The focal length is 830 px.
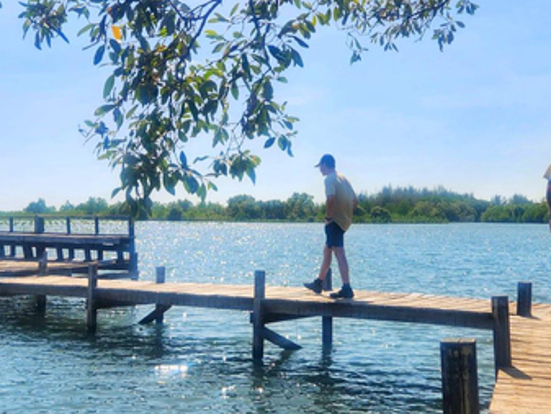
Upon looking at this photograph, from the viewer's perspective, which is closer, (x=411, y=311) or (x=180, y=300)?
(x=411, y=311)

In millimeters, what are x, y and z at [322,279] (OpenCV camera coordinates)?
(857, 1294, 15356)

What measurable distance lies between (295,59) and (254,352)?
993cm

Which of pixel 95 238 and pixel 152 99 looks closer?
pixel 152 99

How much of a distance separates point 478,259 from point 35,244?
30.0 m

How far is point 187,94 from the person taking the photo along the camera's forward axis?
6.61 meters

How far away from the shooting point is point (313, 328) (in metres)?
19.8

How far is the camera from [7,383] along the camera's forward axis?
13046 mm

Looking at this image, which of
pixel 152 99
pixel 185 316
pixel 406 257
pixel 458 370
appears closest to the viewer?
pixel 458 370

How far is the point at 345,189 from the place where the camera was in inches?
499

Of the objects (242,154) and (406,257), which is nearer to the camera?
(242,154)

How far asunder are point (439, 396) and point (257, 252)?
45.7 m

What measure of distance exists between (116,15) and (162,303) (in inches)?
445

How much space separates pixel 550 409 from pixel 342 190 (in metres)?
6.63

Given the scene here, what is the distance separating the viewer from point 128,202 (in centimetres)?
604

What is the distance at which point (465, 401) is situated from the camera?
427 cm

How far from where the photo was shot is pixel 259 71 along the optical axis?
6.68 meters

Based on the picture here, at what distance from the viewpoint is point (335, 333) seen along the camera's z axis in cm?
1935

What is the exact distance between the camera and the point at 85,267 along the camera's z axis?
903 inches

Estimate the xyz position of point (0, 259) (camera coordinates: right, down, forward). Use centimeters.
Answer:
(-873, 164, 2618)

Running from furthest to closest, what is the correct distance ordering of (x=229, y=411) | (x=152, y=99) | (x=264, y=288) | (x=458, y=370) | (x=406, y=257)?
(x=406, y=257) → (x=264, y=288) → (x=229, y=411) → (x=152, y=99) → (x=458, y=370)

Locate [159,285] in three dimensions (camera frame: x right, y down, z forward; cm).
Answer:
(-244, 162, 1746)

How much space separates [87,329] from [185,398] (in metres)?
6.81
